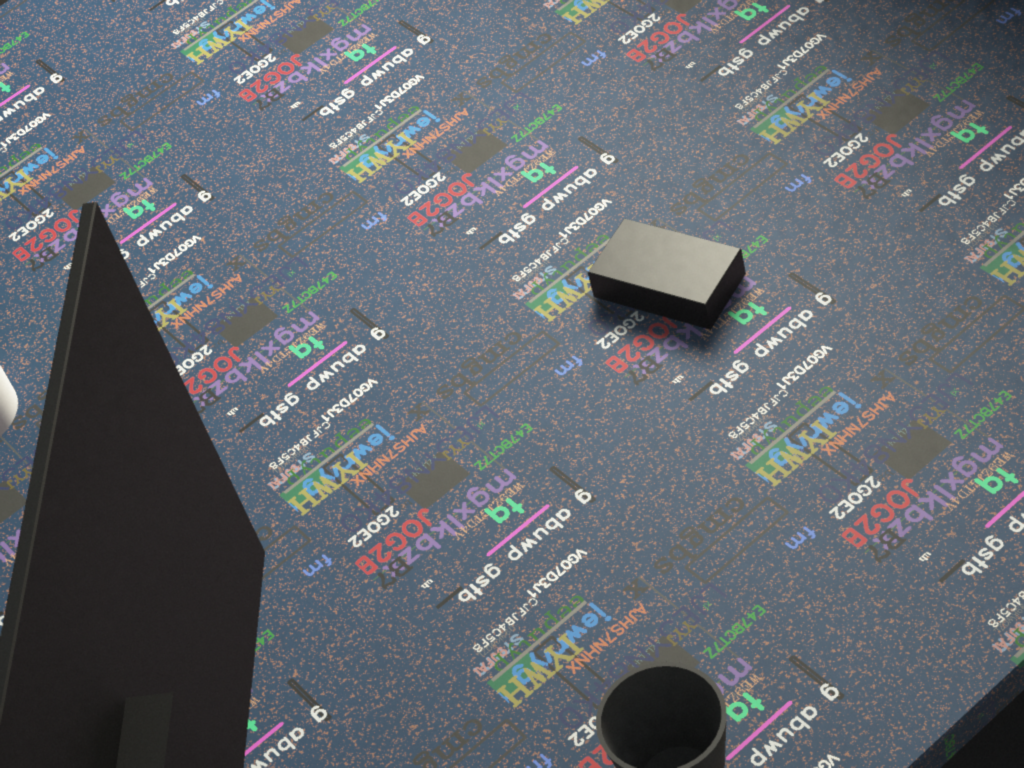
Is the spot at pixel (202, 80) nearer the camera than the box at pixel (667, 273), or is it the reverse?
box at pixel (667, 273)

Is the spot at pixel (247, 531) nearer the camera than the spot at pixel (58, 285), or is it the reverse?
spot at pixel (247, 531)

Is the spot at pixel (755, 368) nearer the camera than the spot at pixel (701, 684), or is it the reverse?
spot at pixel (701, 684)

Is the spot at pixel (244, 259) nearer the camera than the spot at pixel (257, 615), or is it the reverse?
spot at pixel (257, 615)

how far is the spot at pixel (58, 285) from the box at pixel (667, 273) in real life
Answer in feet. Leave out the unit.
1.6

